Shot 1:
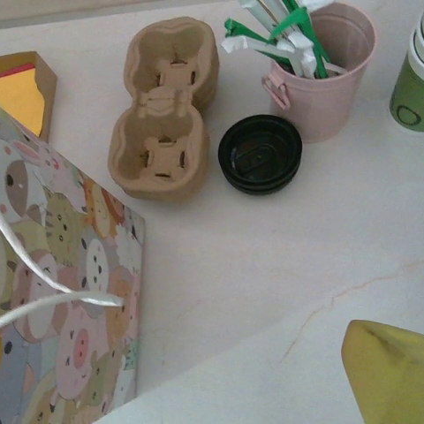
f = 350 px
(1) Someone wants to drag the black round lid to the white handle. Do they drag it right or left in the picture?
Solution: Left.
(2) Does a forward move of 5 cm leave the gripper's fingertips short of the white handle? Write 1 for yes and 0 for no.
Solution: 1
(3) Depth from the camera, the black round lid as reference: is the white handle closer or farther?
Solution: Closer.
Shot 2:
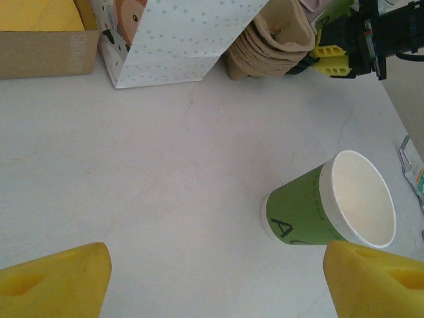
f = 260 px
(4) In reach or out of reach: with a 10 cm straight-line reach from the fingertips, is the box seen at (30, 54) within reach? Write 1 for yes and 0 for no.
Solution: 0
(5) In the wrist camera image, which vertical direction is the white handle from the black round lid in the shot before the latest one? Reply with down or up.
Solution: Down.
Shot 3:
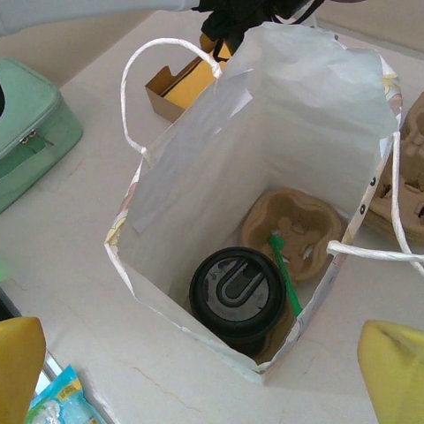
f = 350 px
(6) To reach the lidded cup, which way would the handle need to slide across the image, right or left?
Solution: Left.
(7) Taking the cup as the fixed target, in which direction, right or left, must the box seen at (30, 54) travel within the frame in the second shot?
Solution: Right.
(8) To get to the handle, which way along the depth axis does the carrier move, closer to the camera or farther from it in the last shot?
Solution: Closer.
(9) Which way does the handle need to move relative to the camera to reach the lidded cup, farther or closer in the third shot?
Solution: Farther.
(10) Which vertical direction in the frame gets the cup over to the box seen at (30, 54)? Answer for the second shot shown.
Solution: Up.
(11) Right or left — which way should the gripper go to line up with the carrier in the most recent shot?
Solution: Right.
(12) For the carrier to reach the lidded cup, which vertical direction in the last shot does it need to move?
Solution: Down.
